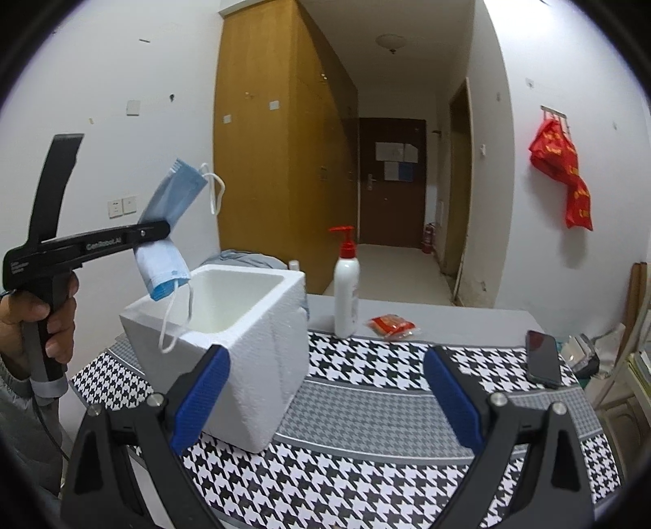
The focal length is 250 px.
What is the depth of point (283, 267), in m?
1.542
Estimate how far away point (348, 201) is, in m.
3.074
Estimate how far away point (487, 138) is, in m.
1.224
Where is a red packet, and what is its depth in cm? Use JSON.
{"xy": [391, 326], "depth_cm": 44.7}
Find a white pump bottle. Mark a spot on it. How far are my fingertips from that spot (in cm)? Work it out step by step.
Where the fingertips would meet: pixel (327, 345), depth ≈ 12.9 cm
White pump bottle: pixel (346, 293), depth ≈ 41.9 cm
Forward = object depth - fingertip depth = 41.9 - 12.9 = 29.0 cm
Right of the fingertips ≈ 3.3 cm
Down from the fingertips ≈ -0.9 cm
Straight-line distance = √(forward² + right² + down²) = √(29.0² + 3.3² + (-0.9)²) = 29.2 cm
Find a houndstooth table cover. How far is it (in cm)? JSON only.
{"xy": [366, 460], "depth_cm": 22.3}
